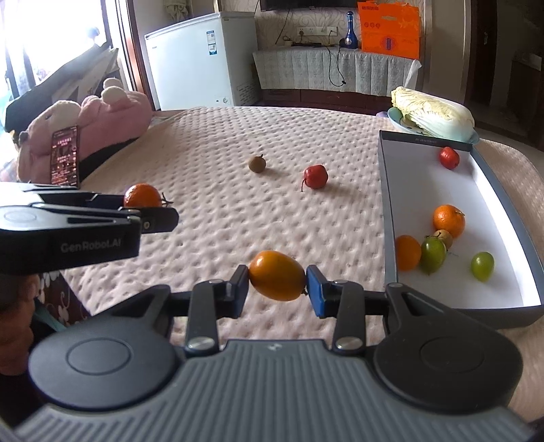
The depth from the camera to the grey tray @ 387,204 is 246 mm.
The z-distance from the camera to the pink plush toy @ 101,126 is 455 mm.
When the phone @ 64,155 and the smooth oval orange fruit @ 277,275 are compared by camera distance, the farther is the phone.
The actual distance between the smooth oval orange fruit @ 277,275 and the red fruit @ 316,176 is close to 205 mm.
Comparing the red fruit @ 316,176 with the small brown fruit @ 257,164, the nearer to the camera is the red fruit.
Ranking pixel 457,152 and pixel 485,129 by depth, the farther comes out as pixel 485,129.
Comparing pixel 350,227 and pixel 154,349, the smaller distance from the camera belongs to pixel 154,349.
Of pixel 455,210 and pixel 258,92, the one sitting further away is pixel 258,92.
